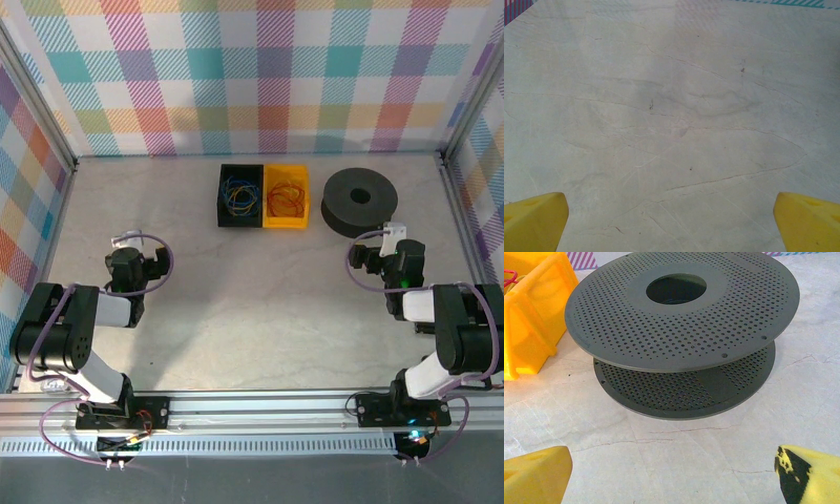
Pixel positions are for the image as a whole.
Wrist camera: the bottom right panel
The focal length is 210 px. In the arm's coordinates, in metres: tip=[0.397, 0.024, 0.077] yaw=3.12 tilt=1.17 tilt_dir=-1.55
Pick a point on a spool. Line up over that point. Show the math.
Spool: at (682, 309)
Spot straight below the gripper: (680, 490)
Error right in the picture: about 0.010 m
Error up in the picture: about 0.113 m
Picture right, in the arm's axes = (cos(yaw), sin(yaw)) = (cos(3.12), sin(3.12)) = (-1.000, 0.022)
Picture up, in the arm's axes = (-sin(yaw), cos(yaw)) = (-0.022, -1.000)
Move = error right * picture right + error up * picture up = 0.010 * (-1.000, 0.022) + 0.113 * (-0.022, -1.000) = (-0.012, -0.113) m
Target = tip + move = (0.397, 0.024) + (-0.012, -0.113) = (0.385, -0.089) m
Length of the move = sqrt((-0.012)^2 + (-0.113)^2) = 0.114 m
Already lined up (within 0.02 m)? 0.114 >= 0.02, so no
